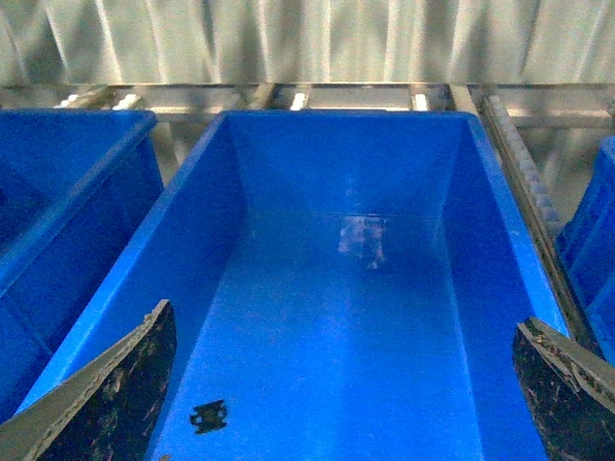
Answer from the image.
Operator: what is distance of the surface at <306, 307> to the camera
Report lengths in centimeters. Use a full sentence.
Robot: The camera is separated from the surface at <306, 307> by 54.1cm.
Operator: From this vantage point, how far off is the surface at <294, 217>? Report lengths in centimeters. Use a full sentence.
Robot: The z-distance from the camera to the surface at <294, 217> is 70.2cm.
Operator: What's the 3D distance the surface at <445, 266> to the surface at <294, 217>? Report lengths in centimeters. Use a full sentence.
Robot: The surface at <445, 266> and the surface at <294, 217> are 25.8cm apart.
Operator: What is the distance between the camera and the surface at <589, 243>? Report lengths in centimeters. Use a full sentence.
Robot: From the lens, the surface at <589, 243> is about 48.2cm away.
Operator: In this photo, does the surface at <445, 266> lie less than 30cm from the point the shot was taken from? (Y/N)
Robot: N
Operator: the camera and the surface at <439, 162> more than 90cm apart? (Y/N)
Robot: N
